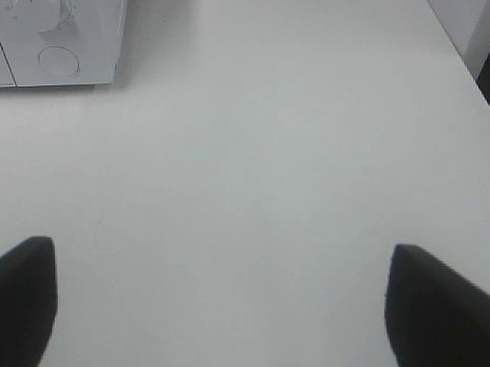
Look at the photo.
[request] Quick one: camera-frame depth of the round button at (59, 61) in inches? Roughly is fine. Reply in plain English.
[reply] Close to 19 inches.
